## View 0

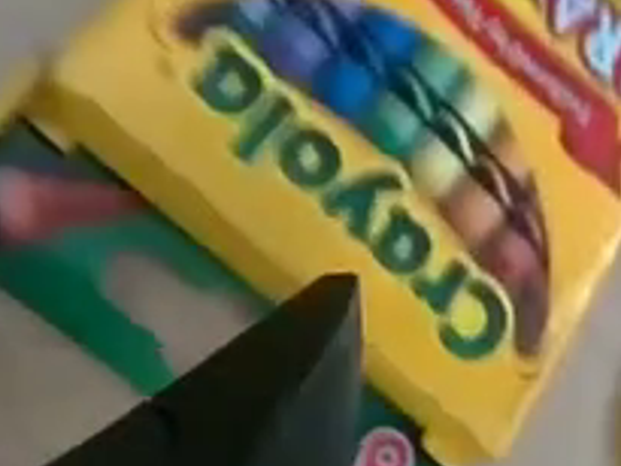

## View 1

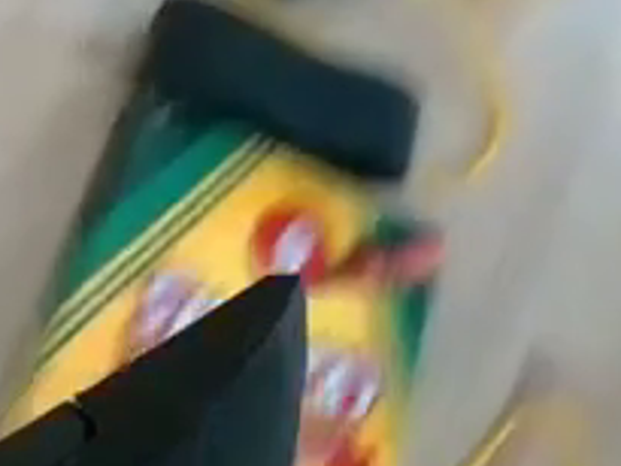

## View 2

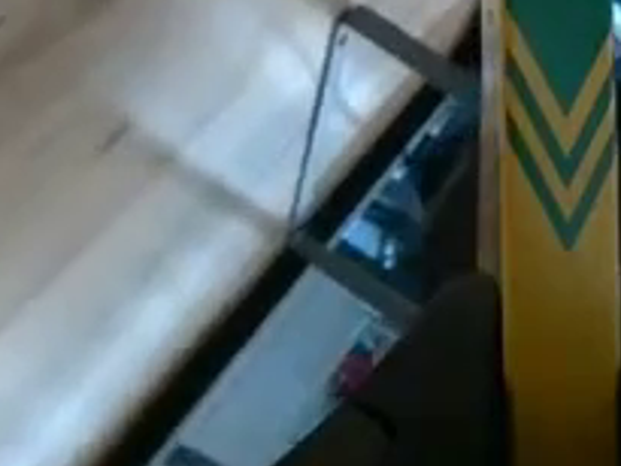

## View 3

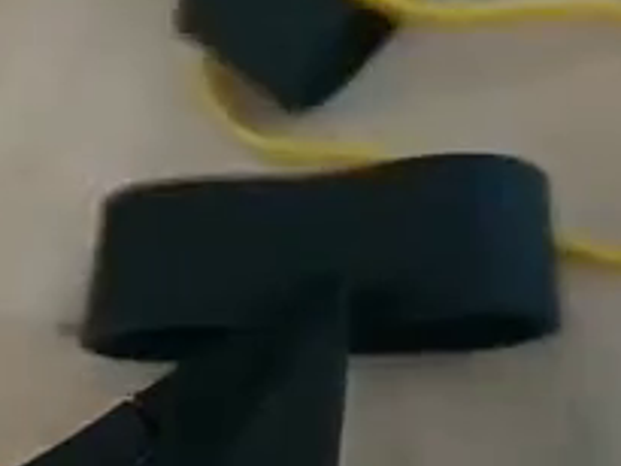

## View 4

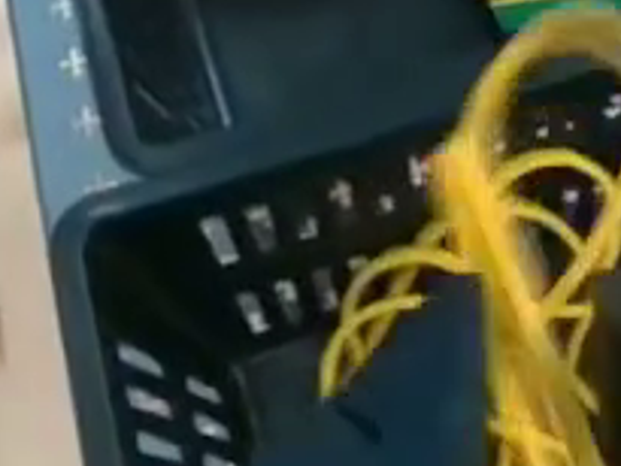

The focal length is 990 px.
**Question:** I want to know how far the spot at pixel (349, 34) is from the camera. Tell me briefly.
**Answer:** The camera depth at the spot at pixel (349, 34) is 226mm.

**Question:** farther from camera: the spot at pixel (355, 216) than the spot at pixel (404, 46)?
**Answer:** No

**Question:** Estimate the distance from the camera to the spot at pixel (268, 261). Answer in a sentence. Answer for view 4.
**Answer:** The camera is separated from the spot at pixel (268, 261) by 195mm.

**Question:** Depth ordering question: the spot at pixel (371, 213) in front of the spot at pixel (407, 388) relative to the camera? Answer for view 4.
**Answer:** No

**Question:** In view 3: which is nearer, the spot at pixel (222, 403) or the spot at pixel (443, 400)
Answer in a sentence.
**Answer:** Comparing the spot at pixel (222, 403) and the spot at pixel (443, 400), the smaller distance from the camera belongs to the spot at pixel (222, 403).

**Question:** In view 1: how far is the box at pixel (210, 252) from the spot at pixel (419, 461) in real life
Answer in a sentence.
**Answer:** The distance from the spot at pixel (419, 461) to the box at pixel (210, 252) is 68mm.

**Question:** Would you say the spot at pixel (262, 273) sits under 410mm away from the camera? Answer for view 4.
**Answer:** Yes

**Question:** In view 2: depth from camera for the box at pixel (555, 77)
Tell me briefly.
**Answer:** The camera depth at the box at pixel (555, 77) is 79mm.

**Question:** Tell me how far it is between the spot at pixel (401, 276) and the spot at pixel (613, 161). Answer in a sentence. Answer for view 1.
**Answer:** Measured point to point, the spot at pixel (401, 276) and the spot at pixel (613, 161) are 88mm apart.

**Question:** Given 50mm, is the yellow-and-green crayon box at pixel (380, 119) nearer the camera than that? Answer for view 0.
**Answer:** No

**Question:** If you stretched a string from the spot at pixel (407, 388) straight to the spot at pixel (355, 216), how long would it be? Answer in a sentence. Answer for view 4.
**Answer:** The segment joining the spot at pixel (407, 388) and the spot at pixel (355, 216) has a length of 110mm.

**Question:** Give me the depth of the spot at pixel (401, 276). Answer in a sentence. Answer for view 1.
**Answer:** The distance from the camera to the spot at pixel (401, 276) is 203mm.

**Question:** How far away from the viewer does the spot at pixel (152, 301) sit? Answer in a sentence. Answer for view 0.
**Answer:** From the lens, the spot at pixel (152, 301) is about 118mm away.

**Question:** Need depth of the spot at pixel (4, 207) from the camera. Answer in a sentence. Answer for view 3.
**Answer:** The spot at pixel (4, 207) has a depth from the camera of 144mm.

